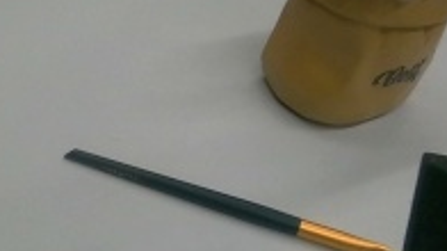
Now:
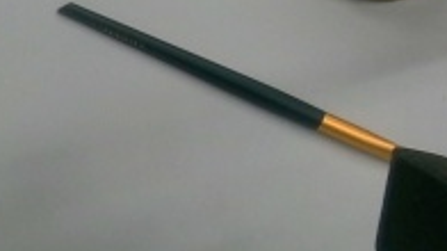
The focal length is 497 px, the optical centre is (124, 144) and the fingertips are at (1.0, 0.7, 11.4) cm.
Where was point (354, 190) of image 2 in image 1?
out of view
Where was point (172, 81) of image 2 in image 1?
[165, 205]
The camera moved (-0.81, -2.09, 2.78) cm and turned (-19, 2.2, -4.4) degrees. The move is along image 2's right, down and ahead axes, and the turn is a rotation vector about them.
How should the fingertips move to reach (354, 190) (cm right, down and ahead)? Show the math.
Same point in image 1: out of view, so can't triangulate
Depth by eye ≈ 17.7 cm
Right of the camera = (x - centre x) * depth / focal length = (354 - 124) * 17.7 / 497 = 8.2 cm
Down from the camera = (y - centre y) * depth / focal length = (190 - 144) * 17.7 / 497 = 1.6 cm
From the fingertips = (right, down, depth) - fingertips = (8.2, 1.6, 17.7) - (1.0, 0.7, 11.4) = (7.2, 0.9, 6.3) cm
Would the fingertips close on that exact spot? no
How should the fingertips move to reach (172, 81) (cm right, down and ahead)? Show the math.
Same point in image 1: (165, 205)
Lens distortion: small
Without the rotation = (165, 205) rotated by (19, -2.2, 4.4) degrees = (148, 41)
Shift in y = 41 - 81 = -40 px
Pixels from centre = 41 - 144 = -103 px
Depth = (focal length * move down - pixels from centre * move ahead) / shift = (497 * (-2.09) - (-103) * 2.78) / (-40) = (-1038.73 - (-286.34)) / (-40) = -752.39 / (-40) = 18.8 cm
Right of the camera = (x - centre x) * depth / focal length = (172 - 124) * 18.8 / 497 = 1.8 cm
Down from the camera = (y - centre y) * depth / focal length = (81 - 144) * 18.8 / 497 = -2.4 cm
From the fingertips = (right, down, depth) - fingertips = (1.8, -2.4, 18.8) - (1.0, 0.7, 11.4) = (0.8, -3.1, 7.4) cm
Would the fingertips close on that exact spot? no
